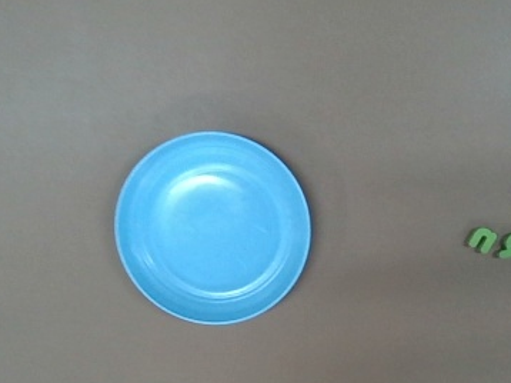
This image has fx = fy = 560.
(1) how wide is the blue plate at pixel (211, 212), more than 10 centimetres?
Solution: Yes
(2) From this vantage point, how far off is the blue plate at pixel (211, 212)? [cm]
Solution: 58.1 centimetres
